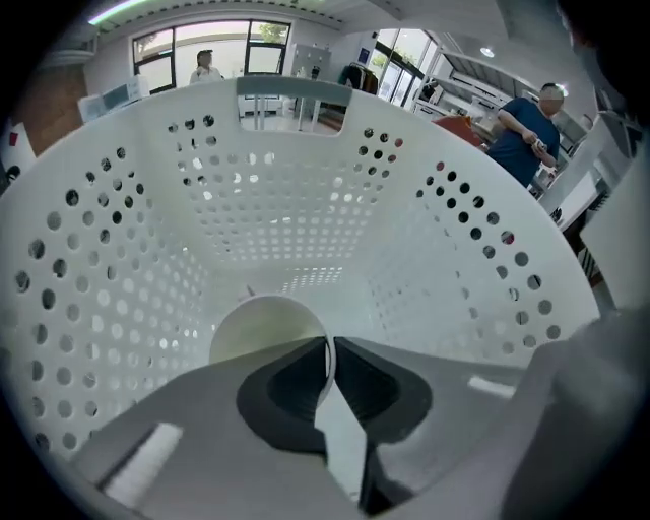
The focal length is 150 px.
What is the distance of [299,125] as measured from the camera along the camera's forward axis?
80.17 inches

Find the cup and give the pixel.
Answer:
(261, 329)

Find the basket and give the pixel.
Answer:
(255, 192)
